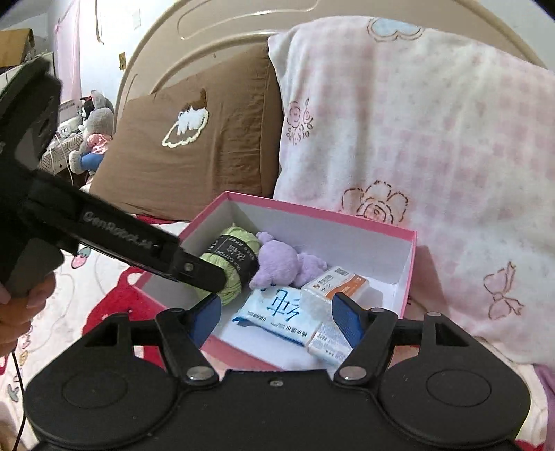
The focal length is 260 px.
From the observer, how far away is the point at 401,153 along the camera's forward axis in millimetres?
278

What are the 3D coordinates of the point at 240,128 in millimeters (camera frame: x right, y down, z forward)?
(-58, -189, 406)

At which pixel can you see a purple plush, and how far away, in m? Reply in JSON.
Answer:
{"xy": [284, 260], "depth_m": 0.345}

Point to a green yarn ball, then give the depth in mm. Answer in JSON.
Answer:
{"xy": [232, 257], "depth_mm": 337}

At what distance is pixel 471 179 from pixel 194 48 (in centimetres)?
63.2

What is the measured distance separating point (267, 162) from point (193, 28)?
422 millimetres

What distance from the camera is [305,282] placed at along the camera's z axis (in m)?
0.34

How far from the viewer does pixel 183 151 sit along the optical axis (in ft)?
1.53

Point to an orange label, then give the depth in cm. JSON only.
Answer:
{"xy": [336, 284], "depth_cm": 30.1}

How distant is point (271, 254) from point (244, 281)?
0.05 metres

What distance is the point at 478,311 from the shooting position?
0.777ft

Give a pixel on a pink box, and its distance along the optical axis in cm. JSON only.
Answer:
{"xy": [311, 212], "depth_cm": 33.0}

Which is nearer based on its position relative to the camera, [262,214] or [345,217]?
[345,217]

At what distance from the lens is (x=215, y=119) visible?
41.8 cm

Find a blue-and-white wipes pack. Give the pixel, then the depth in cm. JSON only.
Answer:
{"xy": [278, 309], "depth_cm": 32.1}

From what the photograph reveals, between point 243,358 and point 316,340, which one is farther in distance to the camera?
point 316,340

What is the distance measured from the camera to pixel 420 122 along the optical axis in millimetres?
246

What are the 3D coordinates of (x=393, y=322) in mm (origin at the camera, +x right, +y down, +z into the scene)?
(43, 29, 83)

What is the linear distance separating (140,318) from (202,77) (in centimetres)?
48.5

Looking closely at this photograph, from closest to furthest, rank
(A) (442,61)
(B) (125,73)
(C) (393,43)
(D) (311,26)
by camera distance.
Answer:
(A) (442,61) → (C) (393,43) → (D) (311,26) → (B) (125,73)

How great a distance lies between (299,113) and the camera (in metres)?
0.35

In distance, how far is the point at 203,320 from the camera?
0.11 meters
